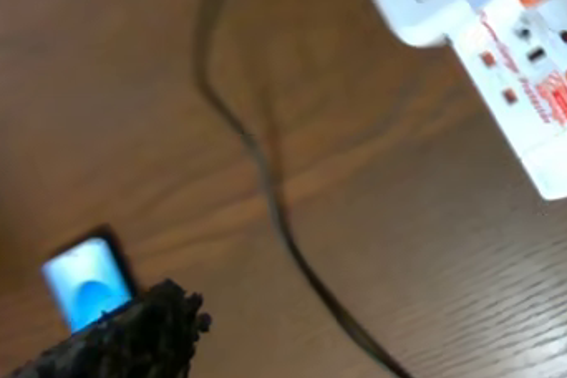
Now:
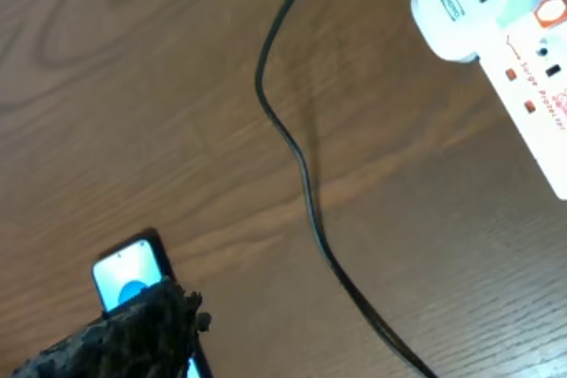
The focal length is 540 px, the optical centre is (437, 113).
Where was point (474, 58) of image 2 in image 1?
[445, 42]
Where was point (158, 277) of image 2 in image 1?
[118, 277]
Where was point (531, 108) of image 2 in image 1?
[512, 98]
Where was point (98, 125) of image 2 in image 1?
[39, 113]
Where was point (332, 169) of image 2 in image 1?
[295, 163]
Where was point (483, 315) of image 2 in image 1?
[463, 318]
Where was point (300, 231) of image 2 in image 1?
[265, 228]
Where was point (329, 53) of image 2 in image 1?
[284, 33]
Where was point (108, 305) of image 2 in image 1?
[67, 306]
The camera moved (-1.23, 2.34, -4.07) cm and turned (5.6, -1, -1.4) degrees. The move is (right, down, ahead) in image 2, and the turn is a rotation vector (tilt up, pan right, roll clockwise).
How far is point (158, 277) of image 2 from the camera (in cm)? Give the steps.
In image 1: (118, 277)
Lens distortion: small
With the camera's turn undone = (118, 277) rotated by (-5.6, 1, 1.4) degrees = (115, 326)
Disparity in y = 326 − 277 = 49 px
Pixels from centre = 326 − 113 = 213 px
Depth = (focal length × move down − pixels from centre × move ahead) ÷ disparity = (540 × 2.34 − 213 × (-4.07)) ÷ 49 = (1263.6 − (-866.91)) ÷ 49 = 2130.51 ÷ 49 = 43.5 cm
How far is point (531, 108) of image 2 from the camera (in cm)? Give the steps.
In image 1: (512, 98)
Lens distortion: small
With the camera's turn undone = (512, 98) rotated by (-5.6, 1, 1.4) degrees = (522, 153)
Disparity in y = 153 − 108 = 45 px
Pixels from centre = 153 − 113 = 40 px
Depth = (focal length × move down − pixels from centre × move ahead) ÷ disparity = (540 × 2.34 − 40 × (-4.07)) ÷ 45 = (1263.6 − (-162.8)) ÷ 45 = 1426.4 ÷ 45 = 31.7 cm
